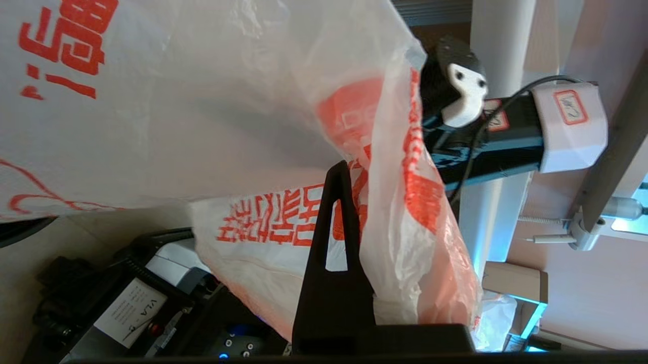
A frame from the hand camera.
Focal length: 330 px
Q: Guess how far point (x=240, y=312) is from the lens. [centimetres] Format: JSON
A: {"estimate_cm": 52.5}
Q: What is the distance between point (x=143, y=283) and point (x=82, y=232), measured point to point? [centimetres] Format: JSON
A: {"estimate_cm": 29.1}
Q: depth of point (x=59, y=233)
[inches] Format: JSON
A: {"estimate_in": 27.7}
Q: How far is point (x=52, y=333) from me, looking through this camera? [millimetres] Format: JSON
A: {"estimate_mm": 505}
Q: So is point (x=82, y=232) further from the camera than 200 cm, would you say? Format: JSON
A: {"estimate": false}
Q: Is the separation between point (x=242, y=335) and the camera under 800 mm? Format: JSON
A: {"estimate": true}
